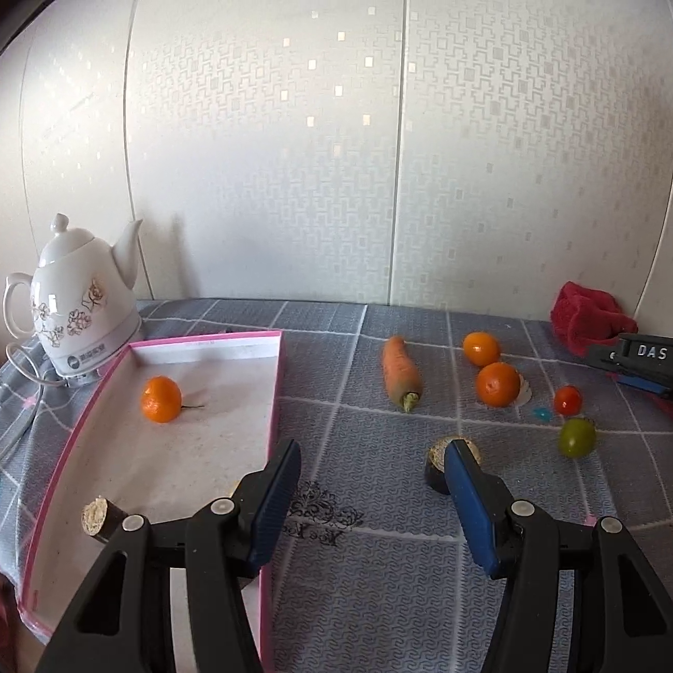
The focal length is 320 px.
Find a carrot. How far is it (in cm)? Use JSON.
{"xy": [401, 371], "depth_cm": 26.3}
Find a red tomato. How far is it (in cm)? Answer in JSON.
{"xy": [568, 400], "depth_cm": 25.0}
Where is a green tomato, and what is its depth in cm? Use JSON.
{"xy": [577, 438], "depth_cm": 20.9}
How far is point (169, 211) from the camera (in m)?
0.35
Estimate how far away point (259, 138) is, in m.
0.29
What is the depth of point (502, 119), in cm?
25.5
